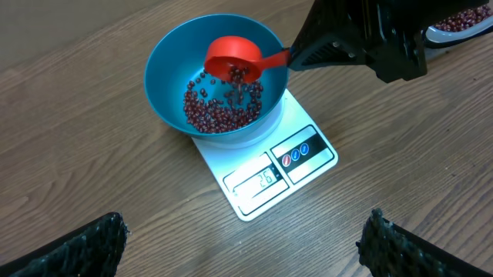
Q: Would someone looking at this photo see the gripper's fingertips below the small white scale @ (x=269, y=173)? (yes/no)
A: yes
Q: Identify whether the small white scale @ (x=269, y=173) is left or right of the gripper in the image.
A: right
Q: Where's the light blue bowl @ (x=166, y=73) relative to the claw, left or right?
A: left
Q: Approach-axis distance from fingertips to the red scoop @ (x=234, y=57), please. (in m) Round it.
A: 0.19m
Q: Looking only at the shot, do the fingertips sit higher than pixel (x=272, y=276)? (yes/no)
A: yes
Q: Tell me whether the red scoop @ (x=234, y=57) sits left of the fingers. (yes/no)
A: yes
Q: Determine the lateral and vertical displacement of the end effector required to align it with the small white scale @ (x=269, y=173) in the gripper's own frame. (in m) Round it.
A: right: 0.03m, then down: 0.11m
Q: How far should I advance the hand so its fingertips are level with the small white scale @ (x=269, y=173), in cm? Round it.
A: 20cm
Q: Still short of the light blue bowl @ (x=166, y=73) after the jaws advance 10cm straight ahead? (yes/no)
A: yes
